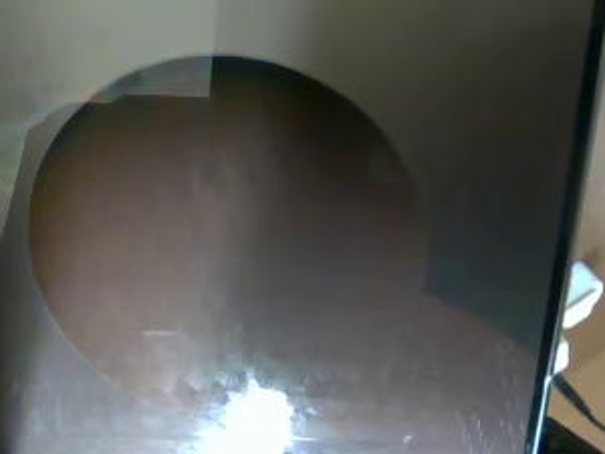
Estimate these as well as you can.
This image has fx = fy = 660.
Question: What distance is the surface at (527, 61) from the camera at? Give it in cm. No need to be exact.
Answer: About 7 cm

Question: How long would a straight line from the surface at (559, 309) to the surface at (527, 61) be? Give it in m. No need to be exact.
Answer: About 0.03 m

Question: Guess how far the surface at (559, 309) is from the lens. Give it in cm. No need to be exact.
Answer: About 8 cm

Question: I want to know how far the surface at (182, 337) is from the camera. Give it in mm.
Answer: About 79 mm

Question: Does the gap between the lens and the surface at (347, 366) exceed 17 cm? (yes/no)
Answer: No

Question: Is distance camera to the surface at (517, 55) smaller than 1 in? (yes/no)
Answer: No

